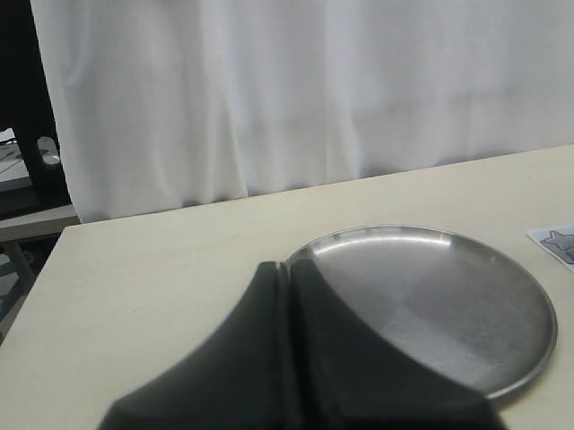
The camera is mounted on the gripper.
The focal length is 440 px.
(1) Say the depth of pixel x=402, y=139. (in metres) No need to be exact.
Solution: 0.72 metres.
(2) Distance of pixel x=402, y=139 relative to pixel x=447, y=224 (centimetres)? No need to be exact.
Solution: 20 centimetres.
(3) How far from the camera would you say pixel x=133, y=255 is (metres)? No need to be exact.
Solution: 0.57 metres.
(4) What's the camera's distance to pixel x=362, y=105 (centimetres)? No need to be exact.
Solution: 68 centimetres.
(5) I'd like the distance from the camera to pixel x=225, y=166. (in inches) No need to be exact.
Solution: 26 inches.
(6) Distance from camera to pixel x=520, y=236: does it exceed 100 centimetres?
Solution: No.
